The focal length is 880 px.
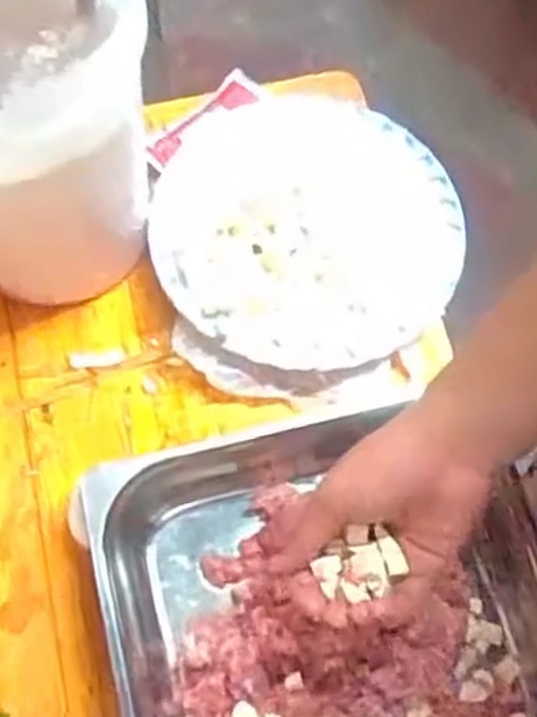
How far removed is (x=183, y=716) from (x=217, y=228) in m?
0.322

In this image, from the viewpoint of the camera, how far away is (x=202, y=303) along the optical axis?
23.62 inches

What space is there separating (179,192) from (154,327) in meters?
0.100

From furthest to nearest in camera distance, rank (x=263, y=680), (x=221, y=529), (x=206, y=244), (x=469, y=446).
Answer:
(x=206, y=244), (x=221, y=529), (x=263, y=680), (x=469, y=446)

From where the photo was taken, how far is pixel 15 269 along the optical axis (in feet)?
2.045

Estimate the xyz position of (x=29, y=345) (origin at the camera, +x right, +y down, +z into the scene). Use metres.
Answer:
(-0.168, -0.009, 0.621)

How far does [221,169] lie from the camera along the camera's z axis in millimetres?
643

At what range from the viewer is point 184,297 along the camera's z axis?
2.009ft

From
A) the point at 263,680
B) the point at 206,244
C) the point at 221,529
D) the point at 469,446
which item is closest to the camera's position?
the point at 469,446

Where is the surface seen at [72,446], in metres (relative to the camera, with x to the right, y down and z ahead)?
(-0.130, 0.059, 0.587)

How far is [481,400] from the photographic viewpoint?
0.456 m

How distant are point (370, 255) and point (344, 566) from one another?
9.04 inches

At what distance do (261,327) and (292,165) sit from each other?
129mm

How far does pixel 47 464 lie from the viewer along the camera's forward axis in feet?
1.910

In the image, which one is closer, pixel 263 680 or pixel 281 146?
pixel 263 680

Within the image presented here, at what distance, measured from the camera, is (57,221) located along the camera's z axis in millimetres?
617

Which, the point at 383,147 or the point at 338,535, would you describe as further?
the point at 383,147

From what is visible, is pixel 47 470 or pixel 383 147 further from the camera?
pixel 383 147

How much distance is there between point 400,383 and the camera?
2.023ft

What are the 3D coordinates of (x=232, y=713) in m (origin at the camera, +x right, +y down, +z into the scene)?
(-0.021, 0.204, 0.499)

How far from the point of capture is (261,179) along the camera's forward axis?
2.095 feet

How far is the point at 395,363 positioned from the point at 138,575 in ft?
0.736

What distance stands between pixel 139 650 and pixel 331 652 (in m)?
0.118
